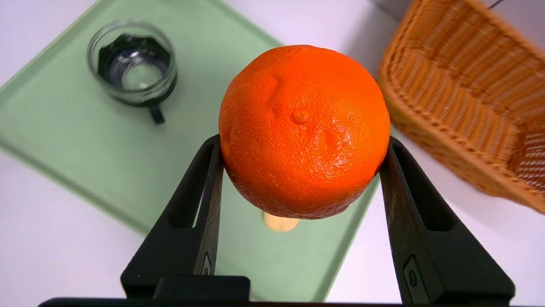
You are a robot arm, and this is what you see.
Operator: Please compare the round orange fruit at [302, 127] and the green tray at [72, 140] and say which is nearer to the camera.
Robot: the round orange fruit
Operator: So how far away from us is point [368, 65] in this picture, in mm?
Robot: 386 millimetres
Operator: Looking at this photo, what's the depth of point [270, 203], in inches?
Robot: 4.1 inches
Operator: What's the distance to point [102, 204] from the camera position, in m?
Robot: 0.268 metres
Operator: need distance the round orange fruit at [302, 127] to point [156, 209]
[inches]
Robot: 9.3 inches
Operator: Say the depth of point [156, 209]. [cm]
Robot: 27.9 centimetres
